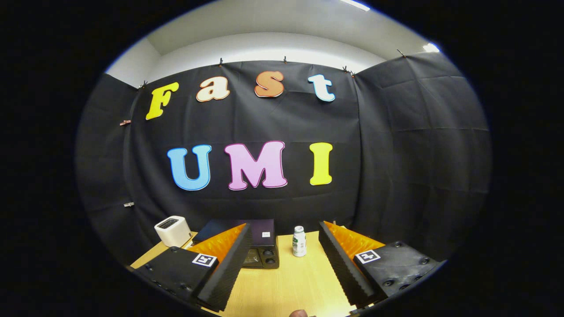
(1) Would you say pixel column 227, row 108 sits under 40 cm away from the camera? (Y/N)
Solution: N
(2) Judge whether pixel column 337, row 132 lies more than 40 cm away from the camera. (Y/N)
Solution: Y
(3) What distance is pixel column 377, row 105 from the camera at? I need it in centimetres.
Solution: approximately 86.1 cm
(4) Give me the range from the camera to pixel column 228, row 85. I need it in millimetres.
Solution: approximately 828 mm
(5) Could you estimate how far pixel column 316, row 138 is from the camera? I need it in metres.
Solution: approximately 0.942 m
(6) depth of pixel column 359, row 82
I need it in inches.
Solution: approximately 38.9 in
